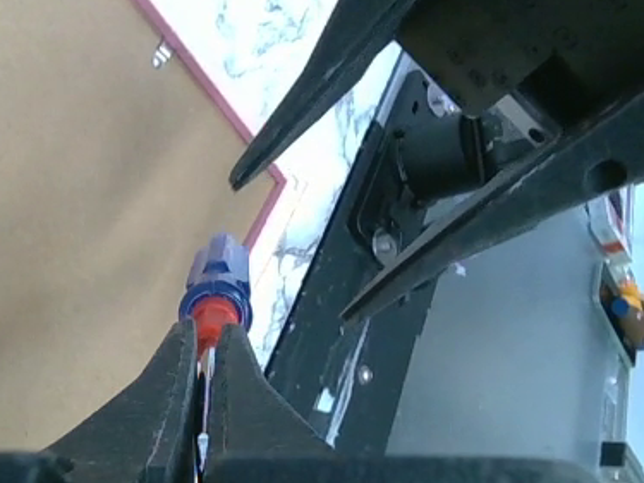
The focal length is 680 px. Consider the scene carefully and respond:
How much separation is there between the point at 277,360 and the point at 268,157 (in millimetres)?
228

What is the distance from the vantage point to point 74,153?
0.30m

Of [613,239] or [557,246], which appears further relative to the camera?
[613,239]

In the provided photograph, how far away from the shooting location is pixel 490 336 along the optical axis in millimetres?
635

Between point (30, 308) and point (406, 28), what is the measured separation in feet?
0.60

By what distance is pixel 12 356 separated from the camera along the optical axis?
0.26 metres

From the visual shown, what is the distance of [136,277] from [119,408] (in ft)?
0.76

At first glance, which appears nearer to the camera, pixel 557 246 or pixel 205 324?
pixel 205 324

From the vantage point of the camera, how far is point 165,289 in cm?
33.1

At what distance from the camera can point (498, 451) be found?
2.002ft

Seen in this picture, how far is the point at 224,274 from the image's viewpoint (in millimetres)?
200

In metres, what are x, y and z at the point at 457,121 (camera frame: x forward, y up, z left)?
(0.513, 0.088, -0.098)

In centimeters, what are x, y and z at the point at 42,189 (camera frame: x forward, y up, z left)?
(28.4, 2.3, 12.3)

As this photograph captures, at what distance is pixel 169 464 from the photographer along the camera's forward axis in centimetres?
7.7

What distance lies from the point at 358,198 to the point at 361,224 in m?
0.02

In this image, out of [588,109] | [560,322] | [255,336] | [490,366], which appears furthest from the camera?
[560,322]

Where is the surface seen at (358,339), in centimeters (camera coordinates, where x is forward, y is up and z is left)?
(47.0, -6.8, -2.4)

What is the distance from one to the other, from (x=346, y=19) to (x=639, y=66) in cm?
7.3

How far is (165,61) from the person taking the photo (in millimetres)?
357

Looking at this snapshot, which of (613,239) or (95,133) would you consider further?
(613,239)

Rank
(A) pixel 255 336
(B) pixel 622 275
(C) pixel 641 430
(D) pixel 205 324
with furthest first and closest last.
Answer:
(C) pixel 641 430
(B) pixel 622 275
(A) pixel 255 336
(D) pixel 205 324

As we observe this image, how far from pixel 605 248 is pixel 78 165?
812mm

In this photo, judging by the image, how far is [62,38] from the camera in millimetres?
307
